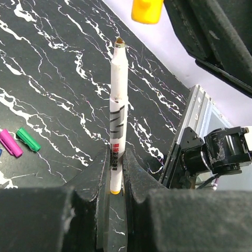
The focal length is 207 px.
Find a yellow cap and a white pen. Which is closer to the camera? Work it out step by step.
Yellow cap: pixel (147, 10), depth ≈ 7.1 cm
White pen: pixel (118, 116), depth ≈ 11.7 cm
Compare the depths: 7.1 < 11.7
Answer: yellow cap
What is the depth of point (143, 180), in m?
0.089
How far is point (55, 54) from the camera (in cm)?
39.3
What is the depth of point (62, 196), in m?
0.040
